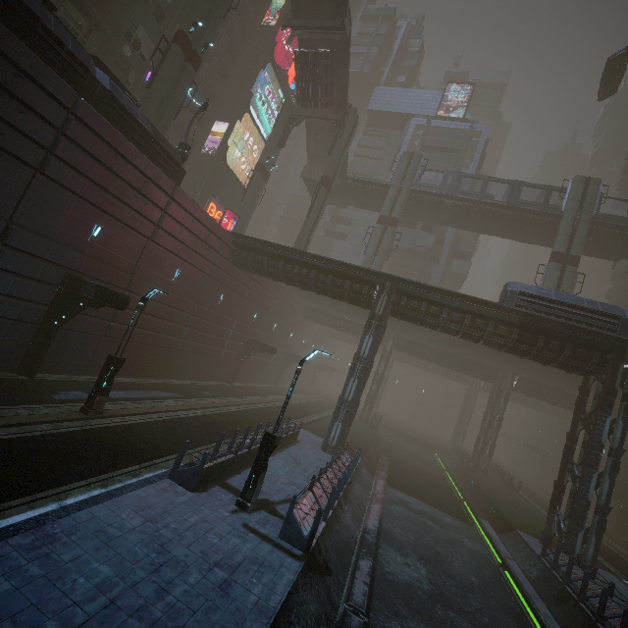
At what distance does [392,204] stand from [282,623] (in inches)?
1339

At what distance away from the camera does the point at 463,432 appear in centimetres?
4888

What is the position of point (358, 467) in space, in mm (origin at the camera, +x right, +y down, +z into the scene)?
(2906, 9995, 20438)

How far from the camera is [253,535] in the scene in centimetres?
902

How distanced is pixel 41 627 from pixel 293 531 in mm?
5949

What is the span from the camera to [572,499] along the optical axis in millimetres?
18438

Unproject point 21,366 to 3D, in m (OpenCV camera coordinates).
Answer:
(-12.92, 2.32, 13.85)

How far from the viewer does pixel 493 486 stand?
101ft

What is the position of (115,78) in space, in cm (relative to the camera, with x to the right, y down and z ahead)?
(-1104, -1312, 1745)

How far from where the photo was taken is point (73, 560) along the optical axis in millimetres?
6113

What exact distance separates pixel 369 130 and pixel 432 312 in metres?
50.5

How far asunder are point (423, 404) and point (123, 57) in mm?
74658

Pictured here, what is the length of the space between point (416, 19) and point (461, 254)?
69053mm

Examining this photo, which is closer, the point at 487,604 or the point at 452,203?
the point at 487,604

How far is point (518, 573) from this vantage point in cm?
1414

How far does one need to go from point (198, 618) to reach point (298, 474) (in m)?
9.18

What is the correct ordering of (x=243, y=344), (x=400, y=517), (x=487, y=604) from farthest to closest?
(x=243, y=344) > (x=400, y=517) > (x=487, y=604)

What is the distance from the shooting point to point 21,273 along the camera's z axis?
1298cm

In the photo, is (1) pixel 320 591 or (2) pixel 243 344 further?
(2) pixel 243 344

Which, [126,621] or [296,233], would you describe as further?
[296,233]

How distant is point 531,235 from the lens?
112 feet

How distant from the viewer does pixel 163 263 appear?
64.7 feet

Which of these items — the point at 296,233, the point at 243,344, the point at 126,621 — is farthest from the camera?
the point at 296,233
